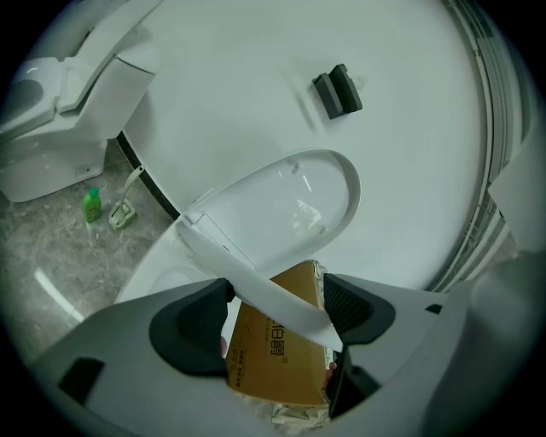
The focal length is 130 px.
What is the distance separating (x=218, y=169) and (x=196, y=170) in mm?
119

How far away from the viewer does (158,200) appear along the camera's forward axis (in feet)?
2.08

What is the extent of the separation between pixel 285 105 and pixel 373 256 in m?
1.07

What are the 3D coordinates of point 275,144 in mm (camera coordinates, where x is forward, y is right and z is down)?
(472, 0, -284)

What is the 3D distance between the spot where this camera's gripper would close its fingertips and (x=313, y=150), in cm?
31.1

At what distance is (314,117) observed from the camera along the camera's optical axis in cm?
40.3

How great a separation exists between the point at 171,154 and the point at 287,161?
1.913 feet

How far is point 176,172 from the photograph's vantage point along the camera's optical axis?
54.6 centimetres

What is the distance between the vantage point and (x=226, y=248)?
0.42m

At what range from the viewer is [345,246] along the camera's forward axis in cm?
75.2

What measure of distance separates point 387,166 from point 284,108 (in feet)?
1.72

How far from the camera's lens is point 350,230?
26.83 inches

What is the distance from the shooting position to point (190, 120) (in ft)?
1.36

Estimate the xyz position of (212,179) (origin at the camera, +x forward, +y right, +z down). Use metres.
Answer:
(0.563, -0.293, -0.174)

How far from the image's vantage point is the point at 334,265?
86.6 centimetres

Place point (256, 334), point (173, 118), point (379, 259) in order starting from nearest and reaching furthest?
point (173, 118), point (256, 334), point (379, 259)

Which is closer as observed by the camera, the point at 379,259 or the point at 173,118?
the point at 173,118

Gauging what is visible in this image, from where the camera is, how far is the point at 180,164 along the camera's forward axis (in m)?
0.52

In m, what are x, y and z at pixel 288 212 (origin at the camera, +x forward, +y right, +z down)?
(0.418, 0.045, -0.014)

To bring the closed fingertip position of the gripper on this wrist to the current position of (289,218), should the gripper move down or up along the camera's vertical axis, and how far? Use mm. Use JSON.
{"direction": "up", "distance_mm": 45}

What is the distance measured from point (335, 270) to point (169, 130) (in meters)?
1.35

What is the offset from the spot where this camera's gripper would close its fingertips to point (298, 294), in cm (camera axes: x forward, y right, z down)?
(56.6, 12.6, 40.2)

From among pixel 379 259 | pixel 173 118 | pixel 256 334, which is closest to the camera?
pixel 173 118

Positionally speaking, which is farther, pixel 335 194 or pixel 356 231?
pixel 356 231

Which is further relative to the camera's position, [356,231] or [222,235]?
[356,231]

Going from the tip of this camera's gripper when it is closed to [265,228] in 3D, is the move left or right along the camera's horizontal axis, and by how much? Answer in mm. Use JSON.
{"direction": "left", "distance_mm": 40}

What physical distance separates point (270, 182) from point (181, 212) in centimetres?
63.9
